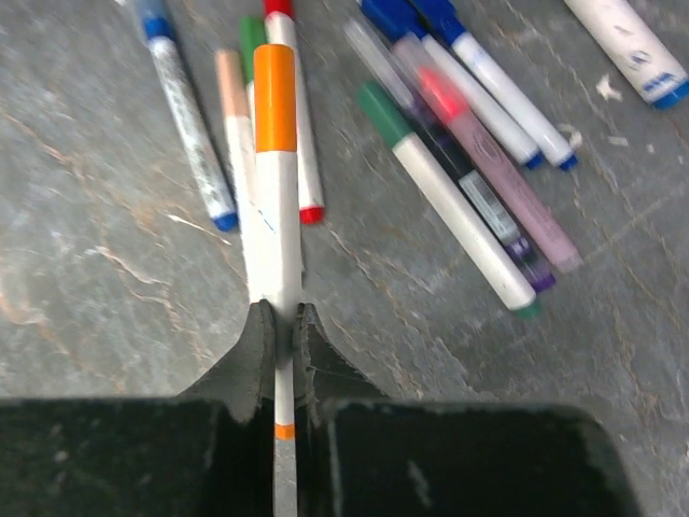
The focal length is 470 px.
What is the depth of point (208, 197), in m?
0.211
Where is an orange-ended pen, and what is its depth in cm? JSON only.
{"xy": [273, 56], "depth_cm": 13.4}
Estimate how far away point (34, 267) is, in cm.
23.6
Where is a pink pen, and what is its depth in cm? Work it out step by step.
Pixel: (441, 96)
Endpoints: (404, 45), (572, 269)
Apparent size = sqrt((572 - 404)^2 + (269 - 45)^2) = 280 px
Actual size ≈ 11.6 cm
Depth = focal length * actual size / apparent size = 470 * 11.6 / 280 = 19.5 cm
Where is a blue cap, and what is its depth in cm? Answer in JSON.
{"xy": [666, 101], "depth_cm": 18.8}
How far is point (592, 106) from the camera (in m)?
0.198
